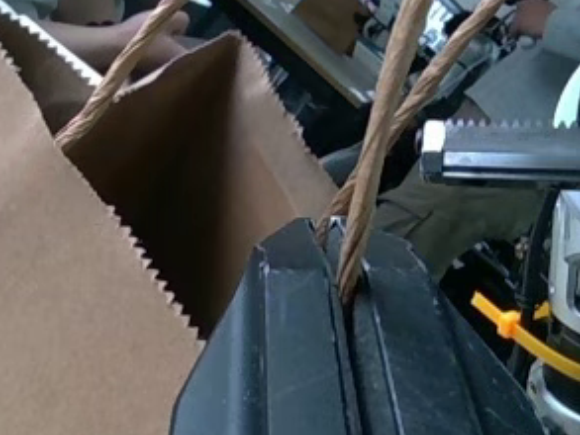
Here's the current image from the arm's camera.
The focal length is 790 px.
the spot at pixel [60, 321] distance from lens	0.120 meters
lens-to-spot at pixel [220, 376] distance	0.065 meters
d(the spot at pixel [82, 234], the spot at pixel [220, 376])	0.062 meters
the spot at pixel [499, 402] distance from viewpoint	0.067 meters
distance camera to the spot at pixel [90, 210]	0.120 meters
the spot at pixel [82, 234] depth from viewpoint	0.120 meters
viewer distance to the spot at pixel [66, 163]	0.125 meters
